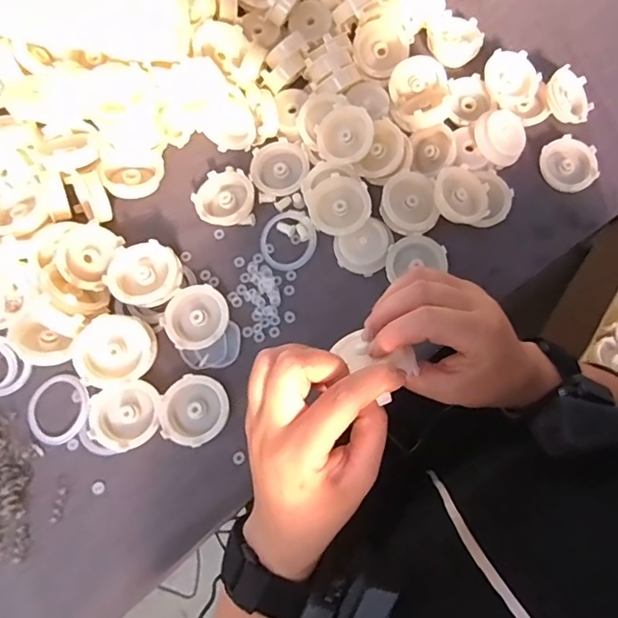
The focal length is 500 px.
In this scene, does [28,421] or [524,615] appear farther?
[28,421]

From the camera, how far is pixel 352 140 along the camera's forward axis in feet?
1.451

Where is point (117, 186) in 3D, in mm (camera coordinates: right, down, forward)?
(-166, -113, 478)

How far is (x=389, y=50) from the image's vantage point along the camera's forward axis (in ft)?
1.540

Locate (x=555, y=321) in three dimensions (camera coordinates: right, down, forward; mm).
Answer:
(550, 27, 1036)

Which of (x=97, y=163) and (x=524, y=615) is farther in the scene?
(x=97, y=163)

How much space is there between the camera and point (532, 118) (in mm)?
450

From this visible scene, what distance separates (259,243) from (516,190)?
248mm

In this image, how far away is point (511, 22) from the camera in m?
0.476

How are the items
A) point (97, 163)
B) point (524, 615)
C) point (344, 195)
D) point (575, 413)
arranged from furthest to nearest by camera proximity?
point (97, 163)
point (344, 195)
point (575, 413)
point (524, 615)

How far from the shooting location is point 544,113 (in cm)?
44.3

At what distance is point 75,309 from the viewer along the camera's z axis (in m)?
0.445

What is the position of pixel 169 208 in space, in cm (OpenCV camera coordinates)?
(-12.6, -9.8, 49.7)

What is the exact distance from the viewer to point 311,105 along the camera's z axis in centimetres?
45.5

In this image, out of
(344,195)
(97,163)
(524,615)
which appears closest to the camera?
(524,615)

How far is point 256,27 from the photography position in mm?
498

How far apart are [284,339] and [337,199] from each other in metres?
0.133

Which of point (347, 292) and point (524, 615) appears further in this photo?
point (347, 292)

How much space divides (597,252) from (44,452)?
970mm

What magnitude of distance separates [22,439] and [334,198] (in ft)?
1.069

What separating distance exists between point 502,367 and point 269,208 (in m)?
0.281

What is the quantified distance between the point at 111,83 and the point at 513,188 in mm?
377

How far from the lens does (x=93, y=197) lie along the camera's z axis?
466mm
